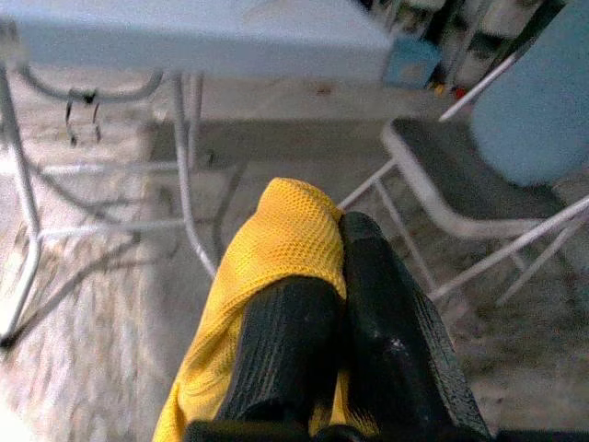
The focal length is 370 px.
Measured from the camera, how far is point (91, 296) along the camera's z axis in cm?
86.4

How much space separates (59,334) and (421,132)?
942 mm

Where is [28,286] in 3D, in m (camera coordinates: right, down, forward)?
(-0.565, 0.147, 0.787)

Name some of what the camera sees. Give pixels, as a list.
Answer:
- yellow mesh garment (276, 239)

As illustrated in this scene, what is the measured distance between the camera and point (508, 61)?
870mm

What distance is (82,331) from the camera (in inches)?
32.11

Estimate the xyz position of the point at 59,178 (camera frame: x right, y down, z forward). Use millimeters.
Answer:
(-671, -112, 1059)

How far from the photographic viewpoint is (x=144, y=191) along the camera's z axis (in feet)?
3.54

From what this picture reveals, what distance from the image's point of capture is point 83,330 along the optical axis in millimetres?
817

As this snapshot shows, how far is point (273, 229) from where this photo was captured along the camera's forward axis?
0.250 feet

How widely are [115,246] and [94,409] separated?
381mm

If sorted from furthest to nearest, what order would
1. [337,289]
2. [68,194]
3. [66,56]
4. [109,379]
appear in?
[68,194], [109,379], [66,56], [337,289]

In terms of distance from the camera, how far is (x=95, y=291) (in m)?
0.87

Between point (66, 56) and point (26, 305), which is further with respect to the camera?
point (26, 305)

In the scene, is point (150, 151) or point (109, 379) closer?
point (109, 379)

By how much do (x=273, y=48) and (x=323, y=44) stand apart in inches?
2.18

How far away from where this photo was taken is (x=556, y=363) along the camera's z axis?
3.218 feet
